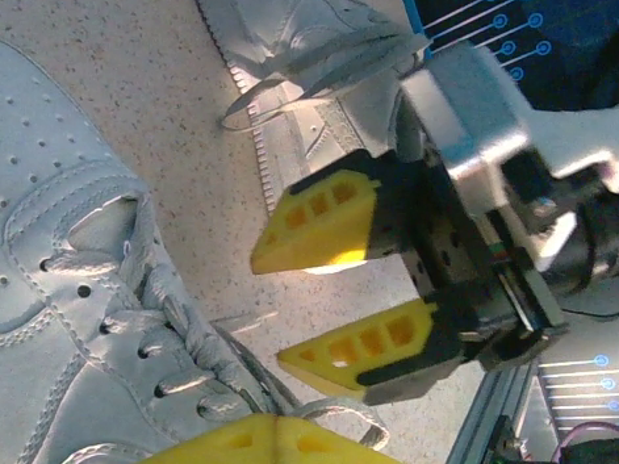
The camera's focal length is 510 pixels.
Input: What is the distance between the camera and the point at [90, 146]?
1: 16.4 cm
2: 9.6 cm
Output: 1
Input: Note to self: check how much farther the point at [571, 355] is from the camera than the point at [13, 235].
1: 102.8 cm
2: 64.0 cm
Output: 2
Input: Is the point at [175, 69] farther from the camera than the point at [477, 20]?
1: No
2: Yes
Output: 1
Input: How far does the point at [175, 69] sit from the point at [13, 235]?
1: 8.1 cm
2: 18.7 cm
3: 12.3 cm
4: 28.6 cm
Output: 2
